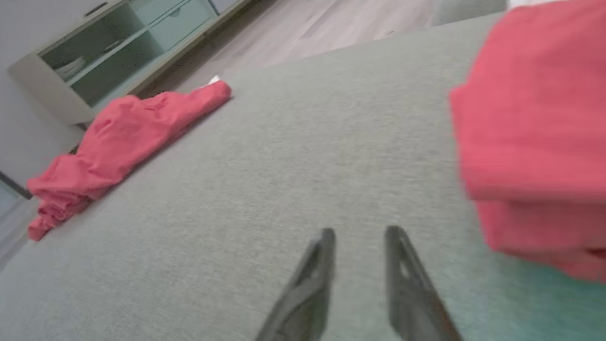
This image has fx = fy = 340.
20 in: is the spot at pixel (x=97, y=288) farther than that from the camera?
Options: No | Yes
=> No
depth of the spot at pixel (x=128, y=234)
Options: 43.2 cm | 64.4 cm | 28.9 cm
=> 28.9 cm
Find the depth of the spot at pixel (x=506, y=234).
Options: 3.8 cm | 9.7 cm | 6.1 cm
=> 9.7 cm
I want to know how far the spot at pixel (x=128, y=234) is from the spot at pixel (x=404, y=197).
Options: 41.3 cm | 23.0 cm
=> 23.0 cm
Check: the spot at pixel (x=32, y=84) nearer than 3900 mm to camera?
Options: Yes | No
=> Yes
